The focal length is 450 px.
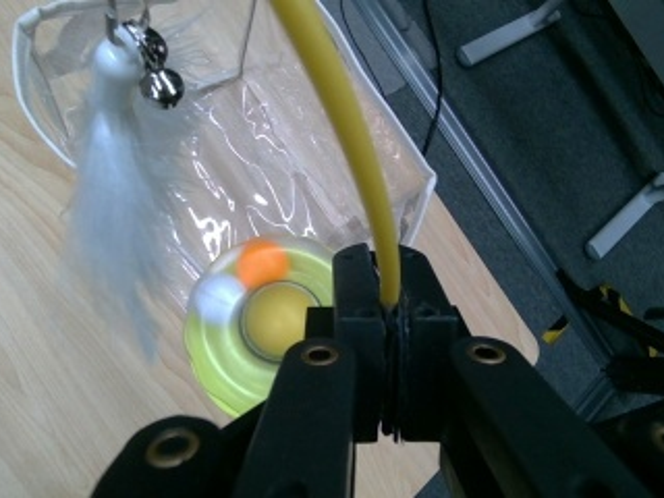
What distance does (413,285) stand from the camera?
93 mm

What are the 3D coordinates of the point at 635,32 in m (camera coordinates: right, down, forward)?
(0.972, -0.694, 1.414)

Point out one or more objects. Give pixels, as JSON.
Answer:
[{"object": "yellow wand", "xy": [357, 177]}]

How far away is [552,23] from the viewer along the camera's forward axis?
5.475 feet

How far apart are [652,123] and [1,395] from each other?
85.00 inches

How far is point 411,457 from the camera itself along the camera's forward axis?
1.650 ft

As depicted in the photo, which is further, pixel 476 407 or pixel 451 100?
pixel 451 100

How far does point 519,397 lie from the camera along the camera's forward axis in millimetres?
62

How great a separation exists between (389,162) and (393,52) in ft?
3.31

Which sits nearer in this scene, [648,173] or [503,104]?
[503,104]

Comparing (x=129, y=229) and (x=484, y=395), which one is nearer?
(x=484, y=395)

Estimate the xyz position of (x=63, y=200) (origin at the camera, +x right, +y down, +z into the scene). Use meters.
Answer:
(-0.258, -0.047, 0.435)

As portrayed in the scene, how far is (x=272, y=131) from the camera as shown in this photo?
1.694 feet

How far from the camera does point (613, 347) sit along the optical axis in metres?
1.48

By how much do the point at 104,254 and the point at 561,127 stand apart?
1.61 m

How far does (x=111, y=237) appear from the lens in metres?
0.44

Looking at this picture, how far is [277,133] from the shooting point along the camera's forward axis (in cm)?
51.8

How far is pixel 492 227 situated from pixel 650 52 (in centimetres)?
75.3
